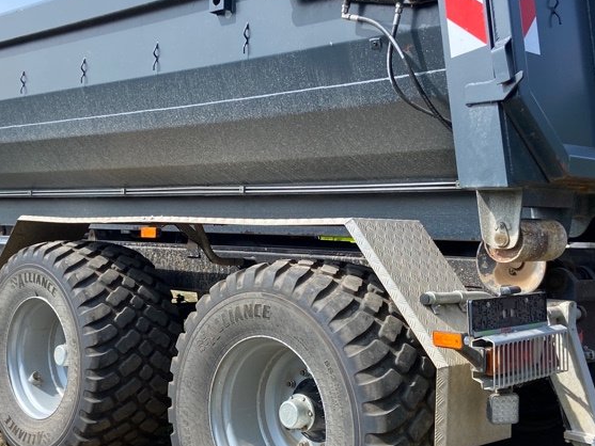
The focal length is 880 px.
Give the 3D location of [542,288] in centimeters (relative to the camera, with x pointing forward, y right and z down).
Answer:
(328, 90, 24)

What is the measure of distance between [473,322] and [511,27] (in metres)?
0.94

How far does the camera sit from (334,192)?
366 centimetres

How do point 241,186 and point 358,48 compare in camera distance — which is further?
point 241,186

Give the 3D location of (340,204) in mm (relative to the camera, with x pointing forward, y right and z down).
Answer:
(3698, 177, -77)

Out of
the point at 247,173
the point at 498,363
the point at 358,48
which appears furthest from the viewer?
the point at 247,173

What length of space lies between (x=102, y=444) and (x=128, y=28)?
1.99 metres

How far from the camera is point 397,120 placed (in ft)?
10.8

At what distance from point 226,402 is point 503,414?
3.74 ft

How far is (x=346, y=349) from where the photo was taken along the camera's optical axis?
2.94m

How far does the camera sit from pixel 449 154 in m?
3.21

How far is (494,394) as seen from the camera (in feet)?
9.34

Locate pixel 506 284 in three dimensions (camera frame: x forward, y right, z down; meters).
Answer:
(3.14, 0.74, 0.22)

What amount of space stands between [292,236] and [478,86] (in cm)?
135

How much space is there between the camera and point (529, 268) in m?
3.09

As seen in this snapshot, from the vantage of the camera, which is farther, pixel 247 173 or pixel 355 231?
pixel 247 173

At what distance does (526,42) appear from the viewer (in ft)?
9.75

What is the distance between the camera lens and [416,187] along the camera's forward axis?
340 cm

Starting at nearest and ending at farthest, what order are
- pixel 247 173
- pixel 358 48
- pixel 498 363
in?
pixel 498 363
pixel 358 48
pixel 247 173

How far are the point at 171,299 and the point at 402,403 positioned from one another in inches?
70.0

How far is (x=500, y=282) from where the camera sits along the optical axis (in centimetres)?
316

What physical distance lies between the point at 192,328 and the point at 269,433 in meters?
0.53

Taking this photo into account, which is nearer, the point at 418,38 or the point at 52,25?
the point at 418,38
